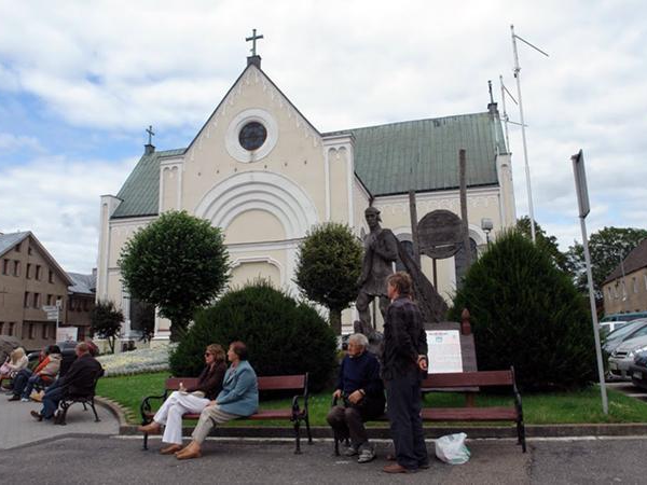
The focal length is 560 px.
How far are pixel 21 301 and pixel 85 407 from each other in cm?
3798

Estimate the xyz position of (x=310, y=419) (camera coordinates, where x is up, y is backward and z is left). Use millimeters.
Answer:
(-2665, -8389, 203)

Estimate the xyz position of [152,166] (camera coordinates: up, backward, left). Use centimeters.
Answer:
(612, -4470, 1374)

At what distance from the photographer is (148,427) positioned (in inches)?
295

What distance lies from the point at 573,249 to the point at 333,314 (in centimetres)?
5726

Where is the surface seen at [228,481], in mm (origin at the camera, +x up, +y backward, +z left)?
(-2465, -5750, 985)

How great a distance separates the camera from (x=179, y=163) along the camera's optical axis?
32895mm

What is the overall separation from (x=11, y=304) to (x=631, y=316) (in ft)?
141

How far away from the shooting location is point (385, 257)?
1068cm

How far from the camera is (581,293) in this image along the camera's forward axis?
32.2 ft

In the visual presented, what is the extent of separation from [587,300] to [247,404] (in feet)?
21.1

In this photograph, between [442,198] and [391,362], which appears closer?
[391,362]

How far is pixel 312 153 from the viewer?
30869 mm

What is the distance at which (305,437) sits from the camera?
800 centimetres

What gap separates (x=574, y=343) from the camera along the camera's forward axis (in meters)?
9.53

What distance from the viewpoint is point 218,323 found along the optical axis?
36.1ft

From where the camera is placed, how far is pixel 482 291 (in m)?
10.1

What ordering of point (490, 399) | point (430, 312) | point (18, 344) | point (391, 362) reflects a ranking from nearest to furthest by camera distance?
1. point (391, 362)
2. point (490, 399)
3. point (430, 312)
4. point (18, 344)

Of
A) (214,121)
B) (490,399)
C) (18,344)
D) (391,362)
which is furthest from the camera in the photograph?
(214,121)

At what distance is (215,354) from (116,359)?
53.2 feet

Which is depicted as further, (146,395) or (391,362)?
(146,395)

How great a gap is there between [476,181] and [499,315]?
83.7ft

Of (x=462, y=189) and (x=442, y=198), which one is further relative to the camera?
(x=442, y=198)
